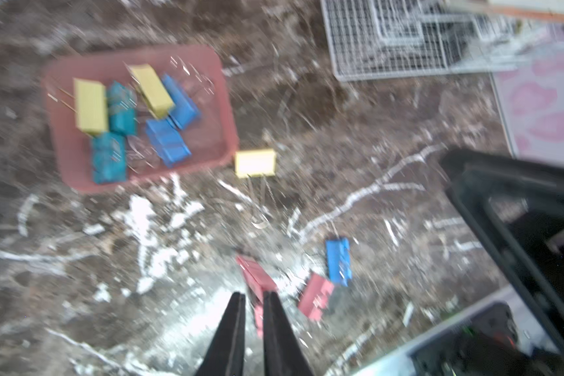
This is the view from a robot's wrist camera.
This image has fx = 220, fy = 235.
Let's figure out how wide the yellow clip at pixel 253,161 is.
3.3 centimeters
